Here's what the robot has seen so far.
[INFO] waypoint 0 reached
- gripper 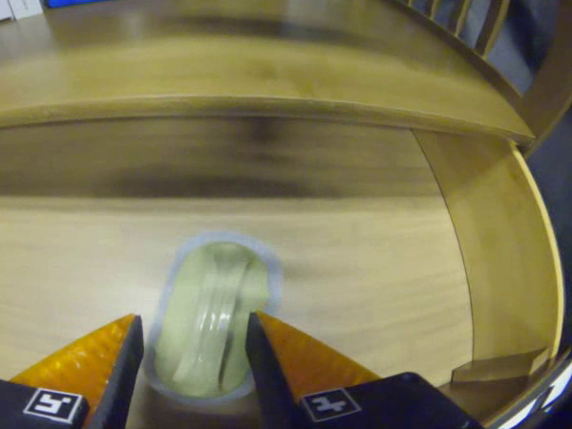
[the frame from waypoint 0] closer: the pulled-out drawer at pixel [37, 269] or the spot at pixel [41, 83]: the spot at pixel [41, 83]
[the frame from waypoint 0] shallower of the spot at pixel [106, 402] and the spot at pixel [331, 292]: the spot at pixel [106, 402]
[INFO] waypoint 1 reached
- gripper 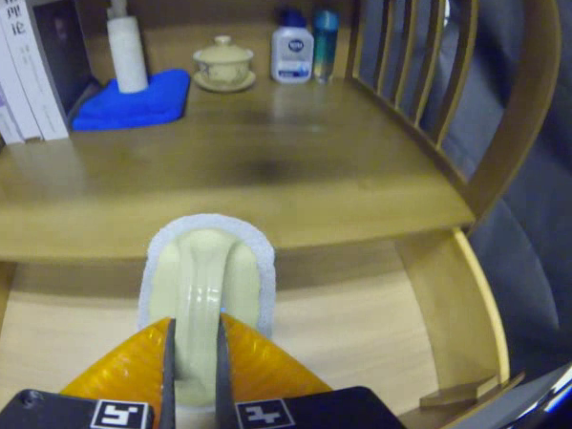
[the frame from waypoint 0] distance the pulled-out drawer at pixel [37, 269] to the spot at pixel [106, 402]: 15 centimeters
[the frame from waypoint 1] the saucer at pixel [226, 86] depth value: 37 centimeters
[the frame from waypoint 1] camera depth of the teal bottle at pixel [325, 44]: 39 centimeters
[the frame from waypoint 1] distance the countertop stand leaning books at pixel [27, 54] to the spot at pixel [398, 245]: 49 centimeters
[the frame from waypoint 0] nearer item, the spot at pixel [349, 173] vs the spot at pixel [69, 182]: the spot at pixel [69, 182]
